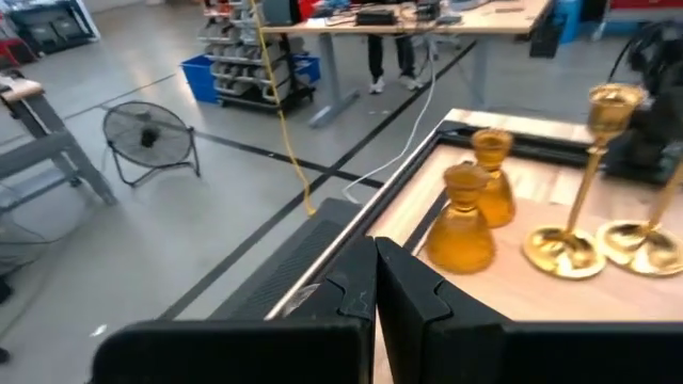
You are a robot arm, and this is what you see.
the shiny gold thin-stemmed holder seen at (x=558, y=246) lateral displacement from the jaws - right by 19.1 cm
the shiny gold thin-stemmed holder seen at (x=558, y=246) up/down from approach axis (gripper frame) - down by 10.1 cm
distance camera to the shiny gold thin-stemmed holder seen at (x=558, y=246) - 32.4 cm
